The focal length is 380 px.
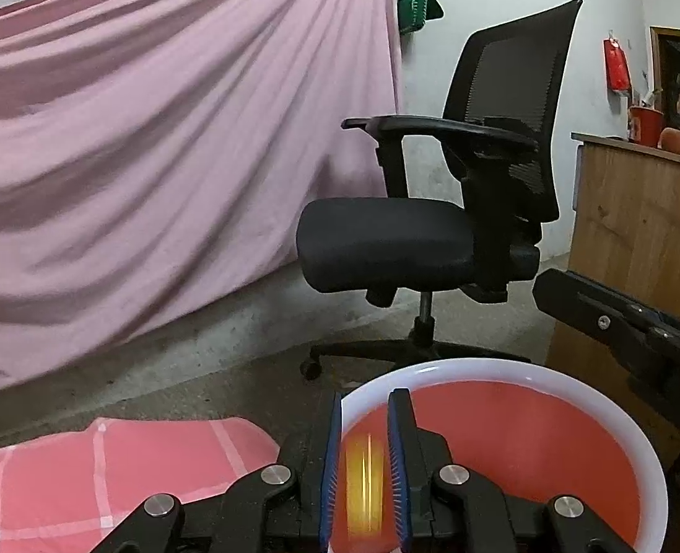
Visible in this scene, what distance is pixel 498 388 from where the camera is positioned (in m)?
0.324

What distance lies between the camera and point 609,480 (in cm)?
21.5

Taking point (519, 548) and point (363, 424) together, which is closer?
point (519, 548)

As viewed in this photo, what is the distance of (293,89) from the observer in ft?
2.950

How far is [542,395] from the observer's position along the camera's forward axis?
30.1 centimetres

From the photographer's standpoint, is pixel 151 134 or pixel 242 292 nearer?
pixel 151 134

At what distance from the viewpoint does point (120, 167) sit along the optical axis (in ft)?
2.473

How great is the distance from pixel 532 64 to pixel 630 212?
0.320 meters

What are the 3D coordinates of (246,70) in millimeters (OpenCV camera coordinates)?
(-242, -527, 848)

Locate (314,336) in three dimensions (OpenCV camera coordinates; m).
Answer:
(-0.083, 0.196, 1.242)

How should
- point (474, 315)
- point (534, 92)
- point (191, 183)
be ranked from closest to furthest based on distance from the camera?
point (534, 92)
point (191, 183)
point (474, 315)

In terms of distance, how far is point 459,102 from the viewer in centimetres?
84.2

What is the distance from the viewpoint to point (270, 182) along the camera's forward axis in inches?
37.84

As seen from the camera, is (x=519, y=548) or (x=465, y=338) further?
(x=465, y=338)

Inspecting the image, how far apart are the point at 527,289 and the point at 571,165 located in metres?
0.841

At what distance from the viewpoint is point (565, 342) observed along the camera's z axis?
2.195 ft

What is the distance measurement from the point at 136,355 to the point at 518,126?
3.579 feet

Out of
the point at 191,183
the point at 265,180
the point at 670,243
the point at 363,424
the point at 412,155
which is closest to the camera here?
the point at 363,424

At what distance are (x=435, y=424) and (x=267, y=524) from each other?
0.995 ft

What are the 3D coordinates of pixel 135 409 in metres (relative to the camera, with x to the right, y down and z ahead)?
(-0.602, 0.372, 0.943)

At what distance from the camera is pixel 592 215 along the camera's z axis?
57.6 cm

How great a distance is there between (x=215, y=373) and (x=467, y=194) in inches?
36.45

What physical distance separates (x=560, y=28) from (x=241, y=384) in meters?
1.161
